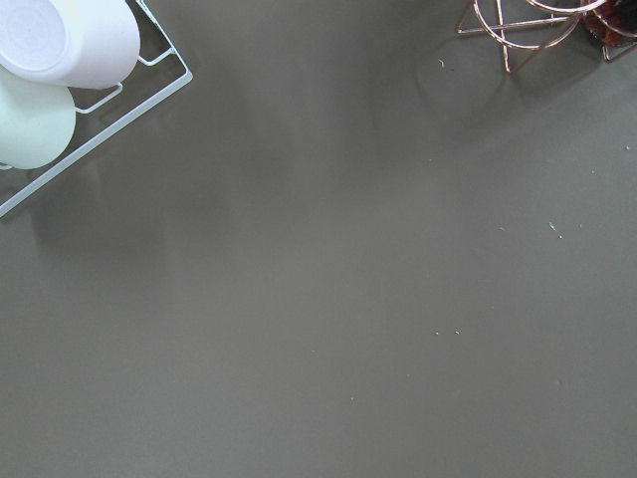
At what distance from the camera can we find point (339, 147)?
1.363ft

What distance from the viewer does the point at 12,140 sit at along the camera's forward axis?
0.309 m

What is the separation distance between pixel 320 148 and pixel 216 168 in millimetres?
96

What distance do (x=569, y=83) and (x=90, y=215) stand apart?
1.468ft

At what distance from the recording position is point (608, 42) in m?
0.399

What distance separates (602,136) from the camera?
41.1cm

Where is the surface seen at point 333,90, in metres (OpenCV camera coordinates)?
(0.013, -0.136, 0.416)

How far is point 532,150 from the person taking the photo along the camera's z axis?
0.412m

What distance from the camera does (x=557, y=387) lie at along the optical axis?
40.9 centimetres

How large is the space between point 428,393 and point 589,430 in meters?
0.145

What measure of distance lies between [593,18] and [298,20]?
0.249 metres

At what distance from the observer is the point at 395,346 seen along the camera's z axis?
41.3 centimetres

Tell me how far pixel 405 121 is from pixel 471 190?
0.085 metres

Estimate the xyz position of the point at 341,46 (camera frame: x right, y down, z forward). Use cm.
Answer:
(2.1, -17.6, 41.6)

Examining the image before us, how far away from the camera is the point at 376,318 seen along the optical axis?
414 millimetres

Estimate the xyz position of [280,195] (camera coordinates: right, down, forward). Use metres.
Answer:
(-0.035, -0.041, 0.416)

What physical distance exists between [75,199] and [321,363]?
0.882 ft

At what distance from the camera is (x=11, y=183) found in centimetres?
42.1
